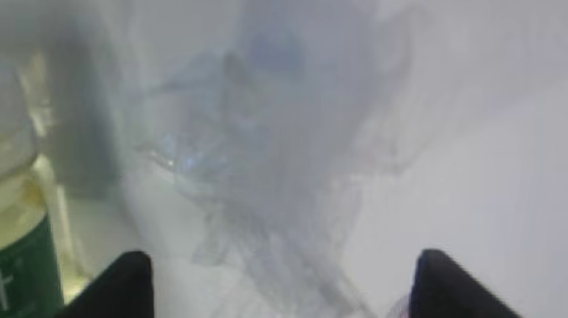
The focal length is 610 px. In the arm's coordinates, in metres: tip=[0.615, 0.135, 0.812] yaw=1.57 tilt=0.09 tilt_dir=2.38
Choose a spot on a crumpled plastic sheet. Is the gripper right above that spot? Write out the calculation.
Crumpled plastic sheet: pixel (272, 139)
Spot straight below the gripper: (272, 201)
Gap right in the picture ≈ -0.001 m
Gap up in the picture ≈ 0.017 m
Picture right, in the arm's axes = (cos(yaw), sin(yaw)) = (cos(1.57), sin(1.57)) = (0.001, 1.000)
Picture up, in the arm's axes = (-sin(yaw), cos(yaw)) = (-1.000, 0.001)
Move = gap right · picture right + gap up · picture up = -0.001 · (0.001, 1.000) + 0.017 · (-1.000, 0.001) = (-0.017, -0.001) m
Goal = tip + move = (0.615, 0.135) + (-0.017, -0.001) = (0.598, 0.134) m
Length of the move = √((-0.017)² + (-0.001)²) = 0.017 m
Lined up (within 0.02 m)? 0.017 < 0.02, so yes
